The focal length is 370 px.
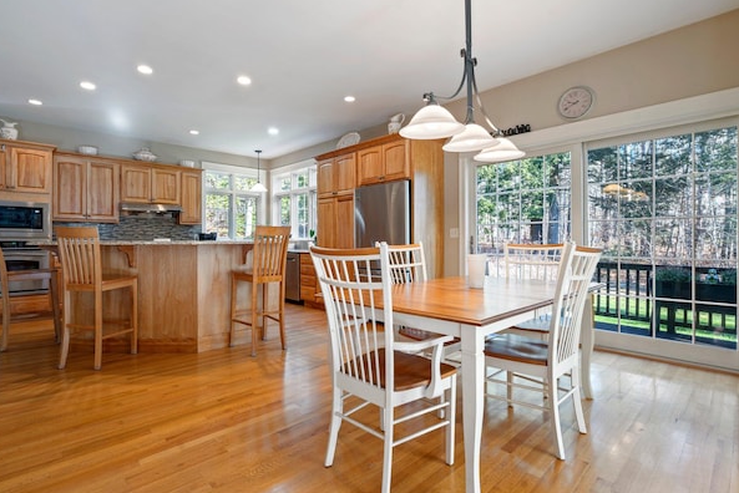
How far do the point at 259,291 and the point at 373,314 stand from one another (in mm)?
2532

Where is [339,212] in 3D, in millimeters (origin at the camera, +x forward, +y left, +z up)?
(5103, 419, 472)

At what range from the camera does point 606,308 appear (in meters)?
3.43

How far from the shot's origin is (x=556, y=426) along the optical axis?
5.51 feet

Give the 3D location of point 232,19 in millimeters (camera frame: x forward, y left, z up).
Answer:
(2740, 1020, 1686)

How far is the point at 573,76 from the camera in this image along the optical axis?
135 inches

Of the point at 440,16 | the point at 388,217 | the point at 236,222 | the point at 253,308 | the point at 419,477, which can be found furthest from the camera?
the point at 236,222

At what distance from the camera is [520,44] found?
3.12m

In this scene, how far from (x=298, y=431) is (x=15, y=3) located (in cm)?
342

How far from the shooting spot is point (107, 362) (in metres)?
2.94

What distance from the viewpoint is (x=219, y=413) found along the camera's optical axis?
82.7 inches

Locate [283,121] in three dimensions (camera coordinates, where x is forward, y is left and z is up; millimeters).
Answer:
(5108, 1195, 1731)

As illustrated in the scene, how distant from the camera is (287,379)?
2.65 meters

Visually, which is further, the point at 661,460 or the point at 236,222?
the point at 236,222

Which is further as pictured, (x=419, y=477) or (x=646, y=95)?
(x=646, y=95)

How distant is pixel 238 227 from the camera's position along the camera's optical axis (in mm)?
7151

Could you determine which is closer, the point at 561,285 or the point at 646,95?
the point at 561,285

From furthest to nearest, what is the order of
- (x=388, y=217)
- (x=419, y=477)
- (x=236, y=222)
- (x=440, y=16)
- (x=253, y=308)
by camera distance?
(x=236, y=222)
(x=388, y=217)
(x=253, y=308)
(x=440, y=16)
(x=419, y=477)

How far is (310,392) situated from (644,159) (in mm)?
3303

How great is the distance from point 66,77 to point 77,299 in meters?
2.24

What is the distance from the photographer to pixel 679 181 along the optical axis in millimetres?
3050

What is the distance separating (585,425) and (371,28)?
2995mm

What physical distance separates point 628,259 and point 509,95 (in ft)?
6.44
